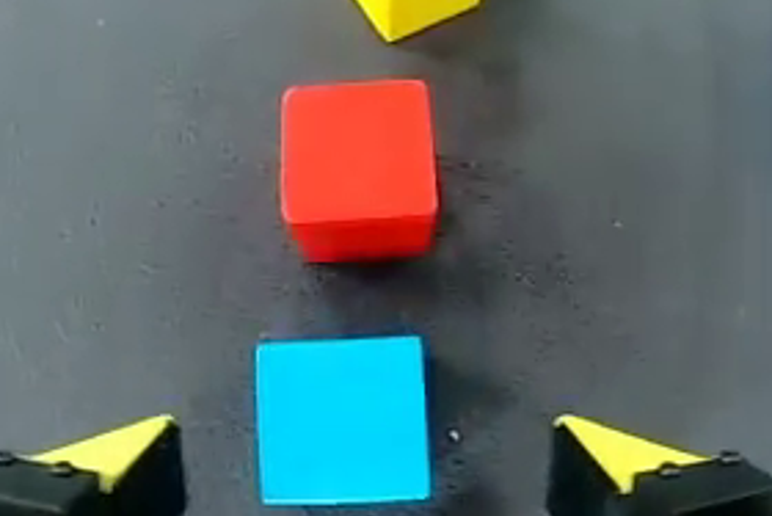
### Edge to edge, how wide is the blue cube?
[A] 1.8 cm
[B] 3.1 cm
[C] 5.1 cm
[D] 8.5 cm
[B] 3.1 cm

### Guess how far the blue cube is from the lens.
[A] 6.3 cm
[B] 23.1 cm
[C] 14.9 cm
[D] 9.7 cm
[D] 9.7 cm

